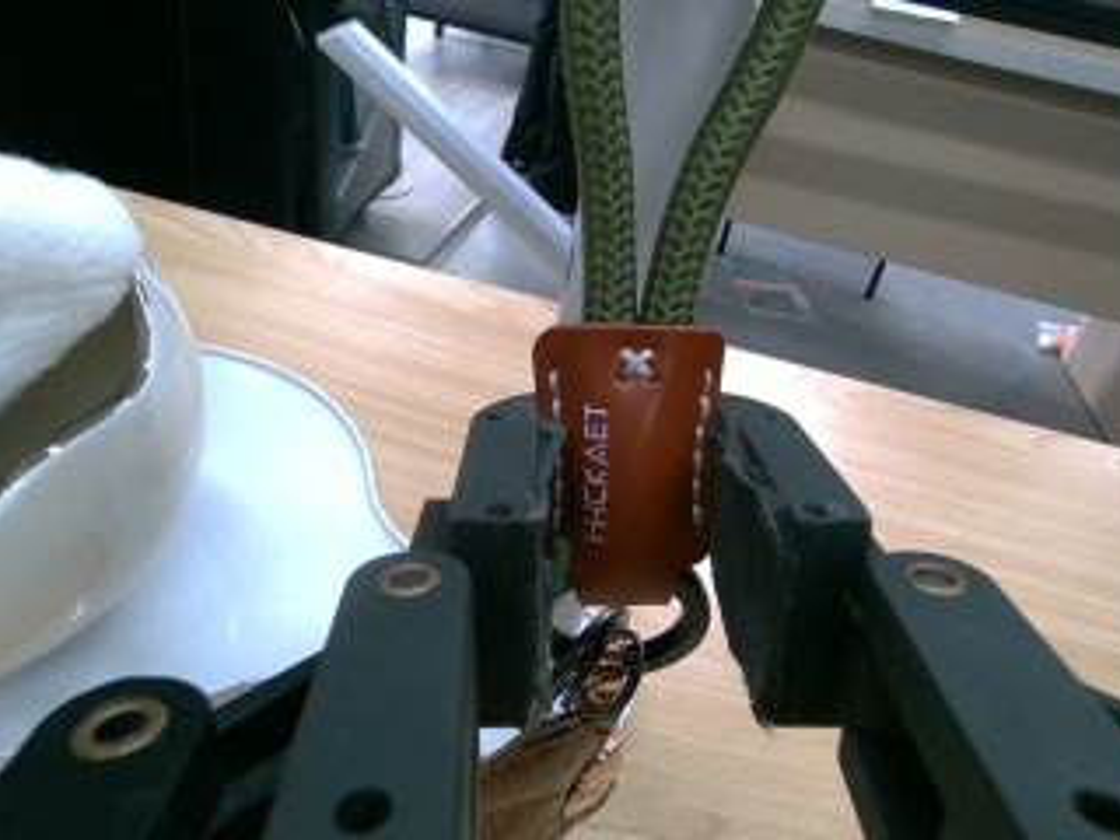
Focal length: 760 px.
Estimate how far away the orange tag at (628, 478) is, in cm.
9.6
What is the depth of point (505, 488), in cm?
7.9
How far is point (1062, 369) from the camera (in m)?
1.89
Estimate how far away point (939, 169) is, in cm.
128.8
